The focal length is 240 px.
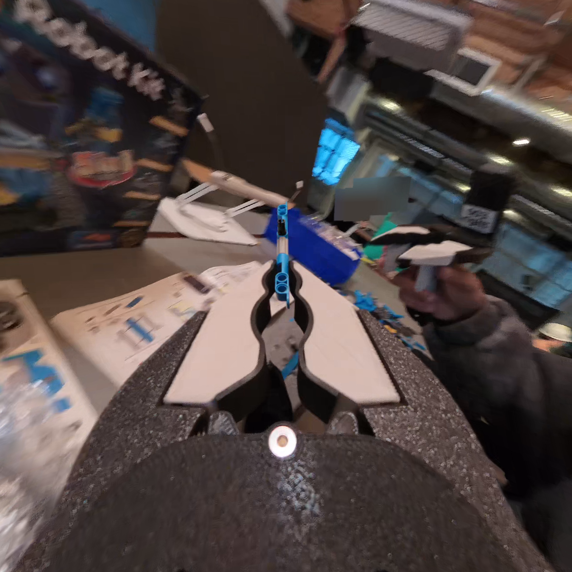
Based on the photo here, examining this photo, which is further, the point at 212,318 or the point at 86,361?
the point at 86,361

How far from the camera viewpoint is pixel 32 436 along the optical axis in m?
0.140

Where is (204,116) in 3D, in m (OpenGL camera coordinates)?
(-0.125, 0.261, -0.370)

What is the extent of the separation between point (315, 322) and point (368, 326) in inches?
0.75

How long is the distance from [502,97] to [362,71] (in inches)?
125.45

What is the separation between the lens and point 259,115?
456 mm

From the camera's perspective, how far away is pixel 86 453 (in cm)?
5.3

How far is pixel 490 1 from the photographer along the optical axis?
2.114m

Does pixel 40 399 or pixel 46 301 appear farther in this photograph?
pixel 46 301

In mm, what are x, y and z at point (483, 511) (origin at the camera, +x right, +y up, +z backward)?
(37, -42, -45)

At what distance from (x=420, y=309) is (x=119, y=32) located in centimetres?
42.7

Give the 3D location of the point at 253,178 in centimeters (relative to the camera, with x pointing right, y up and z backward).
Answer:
(-6.6, 21.7, -48.4)

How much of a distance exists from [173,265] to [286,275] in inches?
11.45

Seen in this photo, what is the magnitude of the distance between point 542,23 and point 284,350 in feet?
11.983

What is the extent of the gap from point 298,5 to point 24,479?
19.770 ft

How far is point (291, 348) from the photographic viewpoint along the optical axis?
35.3 centimetres

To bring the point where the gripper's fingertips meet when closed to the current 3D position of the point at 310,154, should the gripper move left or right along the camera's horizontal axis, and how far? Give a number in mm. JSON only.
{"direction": "right", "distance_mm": 65}

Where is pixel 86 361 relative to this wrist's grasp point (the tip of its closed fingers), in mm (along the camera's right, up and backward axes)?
(-161, -76, -41)

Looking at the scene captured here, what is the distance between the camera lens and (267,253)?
25.09 inches

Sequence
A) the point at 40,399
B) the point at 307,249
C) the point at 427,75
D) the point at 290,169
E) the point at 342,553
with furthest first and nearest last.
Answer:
1. the point at 427,75
2. the point at 307,249
3. the point at 290,169
4. the point at 40,399
5. the point at 342,553

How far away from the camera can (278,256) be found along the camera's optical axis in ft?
0.479

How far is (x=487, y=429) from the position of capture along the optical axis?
0.377 metres

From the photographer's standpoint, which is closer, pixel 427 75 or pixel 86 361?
pixel 86 361

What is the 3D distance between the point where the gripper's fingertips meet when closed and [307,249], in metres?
0.546

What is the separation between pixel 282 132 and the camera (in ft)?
1.697

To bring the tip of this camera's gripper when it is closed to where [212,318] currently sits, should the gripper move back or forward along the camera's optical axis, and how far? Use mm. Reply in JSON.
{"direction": "back", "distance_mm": 62}

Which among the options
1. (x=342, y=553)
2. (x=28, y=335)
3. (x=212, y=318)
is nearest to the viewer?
(x=342, y=553)
